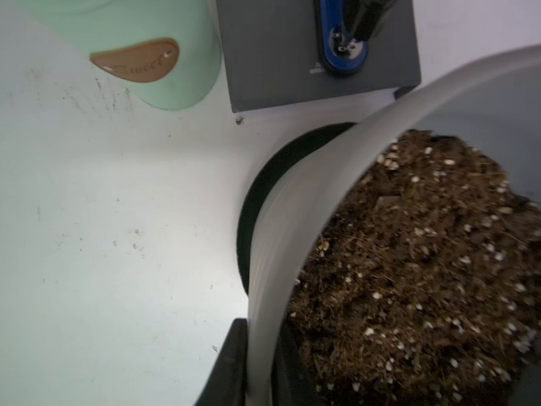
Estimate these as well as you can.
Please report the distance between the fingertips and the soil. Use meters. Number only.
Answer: 0.115
